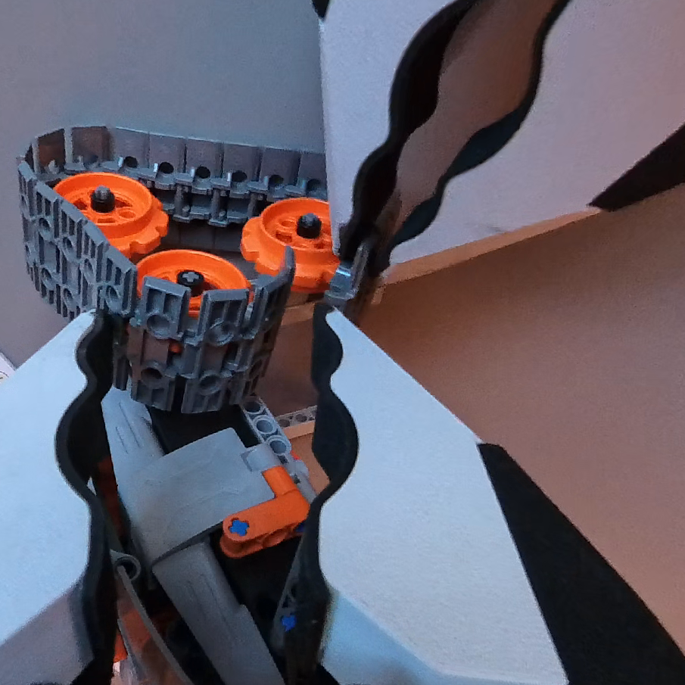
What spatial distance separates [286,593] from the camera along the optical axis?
128 mm

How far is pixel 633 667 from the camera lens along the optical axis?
0.228 feet

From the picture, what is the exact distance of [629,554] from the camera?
340 mm

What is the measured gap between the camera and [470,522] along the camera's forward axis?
8.4 centimetres

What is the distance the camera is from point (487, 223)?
133 mm

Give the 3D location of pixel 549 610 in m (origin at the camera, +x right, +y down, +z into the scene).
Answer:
(0.022, 0.030, 0.074)

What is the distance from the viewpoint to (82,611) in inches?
2.55

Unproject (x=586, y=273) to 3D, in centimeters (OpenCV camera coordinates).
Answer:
(7.9, -2.2, 23.4)

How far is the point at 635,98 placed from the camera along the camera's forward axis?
106 millimetres

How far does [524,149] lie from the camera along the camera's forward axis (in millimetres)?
119

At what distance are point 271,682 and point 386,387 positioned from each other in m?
0.07

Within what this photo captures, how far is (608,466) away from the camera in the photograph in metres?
0.30

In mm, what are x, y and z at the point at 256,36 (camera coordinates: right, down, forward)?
(-27, -87, 177)
